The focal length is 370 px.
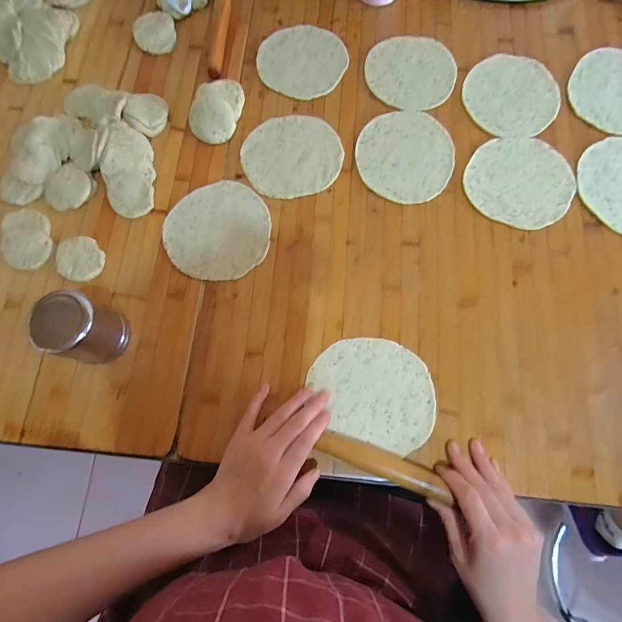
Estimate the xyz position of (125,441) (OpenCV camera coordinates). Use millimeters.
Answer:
(-208, 146, 411)

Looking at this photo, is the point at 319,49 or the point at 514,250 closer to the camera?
the point at 514,250

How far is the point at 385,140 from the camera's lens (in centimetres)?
49.5

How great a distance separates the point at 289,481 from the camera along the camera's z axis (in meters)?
0.35

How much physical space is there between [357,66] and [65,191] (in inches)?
17.39

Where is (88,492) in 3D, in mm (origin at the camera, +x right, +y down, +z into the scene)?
(-622, 508, 1025)

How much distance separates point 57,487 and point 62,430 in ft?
2.67

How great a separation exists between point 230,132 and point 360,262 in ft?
0.85

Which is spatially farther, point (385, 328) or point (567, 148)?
point (567, 148)

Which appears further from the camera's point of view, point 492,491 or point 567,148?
point 567,148

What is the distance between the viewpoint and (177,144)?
51.0 centimetres

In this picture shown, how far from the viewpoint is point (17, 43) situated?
1.792 ft

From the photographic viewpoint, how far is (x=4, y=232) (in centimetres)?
46.8

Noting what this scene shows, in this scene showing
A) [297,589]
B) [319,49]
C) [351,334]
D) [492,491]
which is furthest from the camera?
[319,49]

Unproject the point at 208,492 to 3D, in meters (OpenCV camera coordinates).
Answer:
(-0.097, 0.173, 0.350)

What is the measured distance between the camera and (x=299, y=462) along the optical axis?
0.35 meters

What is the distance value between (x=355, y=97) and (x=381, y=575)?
1.893 feet

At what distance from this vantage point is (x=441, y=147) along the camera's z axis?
0.49 meters

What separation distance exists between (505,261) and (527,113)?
0.732 ft

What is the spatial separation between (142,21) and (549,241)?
647mm

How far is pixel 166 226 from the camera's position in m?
0.47

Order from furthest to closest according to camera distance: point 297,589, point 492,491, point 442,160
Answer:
point 442,160 → point 492,491 → point 297,589

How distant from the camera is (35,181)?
1.595 ft
